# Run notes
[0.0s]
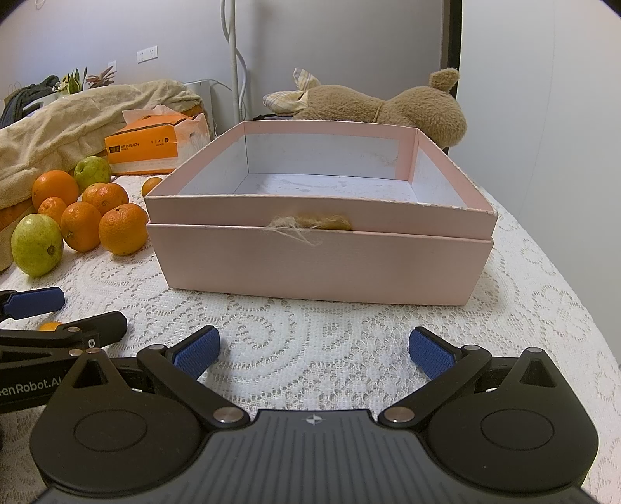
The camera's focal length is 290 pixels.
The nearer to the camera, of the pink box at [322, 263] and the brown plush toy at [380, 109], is the pink box.
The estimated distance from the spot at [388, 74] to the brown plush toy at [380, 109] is 1577 mm.
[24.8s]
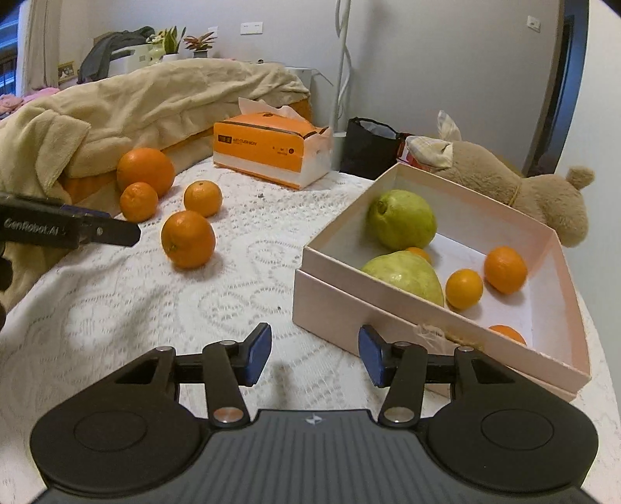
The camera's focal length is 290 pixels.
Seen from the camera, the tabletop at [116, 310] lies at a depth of 187 mm.
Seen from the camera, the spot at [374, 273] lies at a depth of 175 mm.
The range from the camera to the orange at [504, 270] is 219 mm.
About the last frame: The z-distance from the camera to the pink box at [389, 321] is 143 mm.
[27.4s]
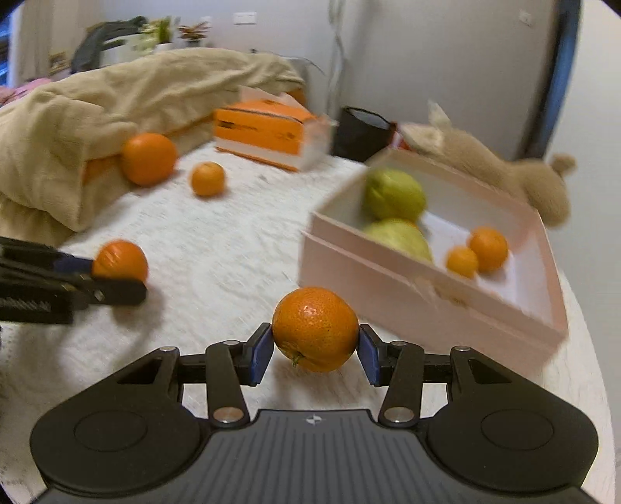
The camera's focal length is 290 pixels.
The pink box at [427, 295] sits 166 mm from the camera.
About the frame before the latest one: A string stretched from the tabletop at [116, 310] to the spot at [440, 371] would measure 222 mm.
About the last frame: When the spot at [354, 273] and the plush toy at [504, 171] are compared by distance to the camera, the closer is the spot at [354, 273].
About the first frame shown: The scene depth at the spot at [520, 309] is 161 mm.
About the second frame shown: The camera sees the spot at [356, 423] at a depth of 52 mm.
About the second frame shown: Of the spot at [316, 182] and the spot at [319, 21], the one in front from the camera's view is the spot at [316, 182].
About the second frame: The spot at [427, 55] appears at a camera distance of 1264 mm.
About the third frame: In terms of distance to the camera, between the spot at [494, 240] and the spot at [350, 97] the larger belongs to the spot at [350, 97].
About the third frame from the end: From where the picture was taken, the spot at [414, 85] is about 1514 mm away.
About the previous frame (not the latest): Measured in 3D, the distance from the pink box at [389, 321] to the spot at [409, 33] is 1791 mm.
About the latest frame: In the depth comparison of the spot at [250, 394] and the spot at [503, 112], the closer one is the spot at [250, 394].
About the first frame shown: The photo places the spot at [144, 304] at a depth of 167 mm.
